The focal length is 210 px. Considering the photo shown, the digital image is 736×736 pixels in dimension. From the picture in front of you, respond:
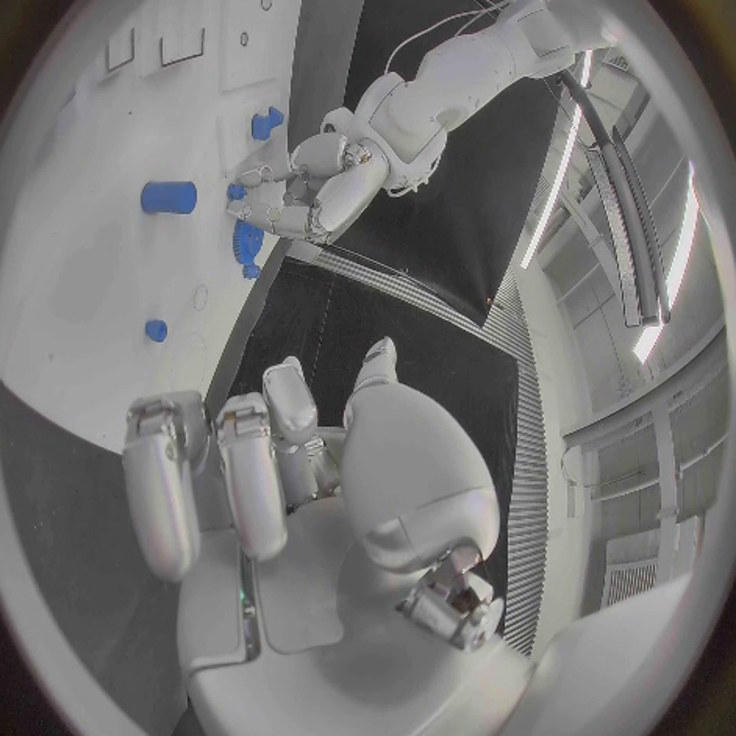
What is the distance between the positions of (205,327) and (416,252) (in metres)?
1.004

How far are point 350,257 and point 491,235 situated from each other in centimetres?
72.8

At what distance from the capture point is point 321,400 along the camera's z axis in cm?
77.7

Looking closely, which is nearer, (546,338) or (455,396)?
(455,396)

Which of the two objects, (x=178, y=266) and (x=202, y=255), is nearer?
(x=178, y=266)

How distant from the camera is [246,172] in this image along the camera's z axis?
17.2 centimetres

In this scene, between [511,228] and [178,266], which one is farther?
[511,228]

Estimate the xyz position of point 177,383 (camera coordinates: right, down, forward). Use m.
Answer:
(-0.196, 0.013, 0.163)

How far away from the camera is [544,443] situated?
1.057 m

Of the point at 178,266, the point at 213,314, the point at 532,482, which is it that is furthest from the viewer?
the point at 532,482

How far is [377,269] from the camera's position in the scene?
1087 mm

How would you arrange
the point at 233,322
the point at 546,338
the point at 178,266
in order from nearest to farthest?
1. the point at 178,266
2. the point at 233,322
3. the point at 546,338

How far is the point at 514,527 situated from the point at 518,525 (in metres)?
0.029

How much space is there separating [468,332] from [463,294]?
7.27 inches

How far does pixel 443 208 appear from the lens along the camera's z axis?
833 mm

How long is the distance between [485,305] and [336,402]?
38.22 inches

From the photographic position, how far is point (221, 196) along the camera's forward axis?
158 millimetres

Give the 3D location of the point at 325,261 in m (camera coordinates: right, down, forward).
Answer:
(-0.222, -0.454, 1.055)

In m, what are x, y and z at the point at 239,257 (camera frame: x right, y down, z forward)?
(-0.163, -0.115, 0.225)

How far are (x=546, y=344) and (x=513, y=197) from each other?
1253 mm

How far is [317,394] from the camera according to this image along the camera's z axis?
78.0 cm

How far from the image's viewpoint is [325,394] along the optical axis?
0.791m

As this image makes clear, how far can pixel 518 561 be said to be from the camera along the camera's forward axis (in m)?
0.759
